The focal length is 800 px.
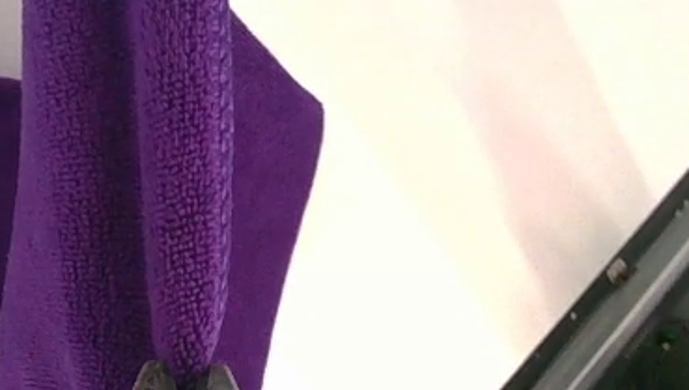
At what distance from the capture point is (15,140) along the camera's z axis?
27.2cm

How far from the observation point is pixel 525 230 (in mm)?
424

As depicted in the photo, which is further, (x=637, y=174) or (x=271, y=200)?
(x=637, y=174)

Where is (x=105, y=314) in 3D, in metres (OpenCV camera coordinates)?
(-0.049, 0.024, 0.157)

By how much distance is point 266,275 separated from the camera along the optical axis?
0.33 metres

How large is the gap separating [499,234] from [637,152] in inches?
4.48

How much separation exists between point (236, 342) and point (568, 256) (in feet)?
0.66

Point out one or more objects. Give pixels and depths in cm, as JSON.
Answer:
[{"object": "cloth", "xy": [131, 116], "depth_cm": 15.2}]

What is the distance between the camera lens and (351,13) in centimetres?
37.2

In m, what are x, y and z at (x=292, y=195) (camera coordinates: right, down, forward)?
(-0.023, 0.000, 0.343)

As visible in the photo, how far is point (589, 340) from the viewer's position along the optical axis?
0.45 meters

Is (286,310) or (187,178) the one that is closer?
(187,178)

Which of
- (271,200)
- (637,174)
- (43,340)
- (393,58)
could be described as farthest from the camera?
(637,174)

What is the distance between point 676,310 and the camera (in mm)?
465

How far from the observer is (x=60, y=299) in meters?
0.17

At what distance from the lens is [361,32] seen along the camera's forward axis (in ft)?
1.23

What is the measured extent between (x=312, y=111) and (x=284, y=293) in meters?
0.08

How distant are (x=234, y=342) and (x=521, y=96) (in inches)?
7.94
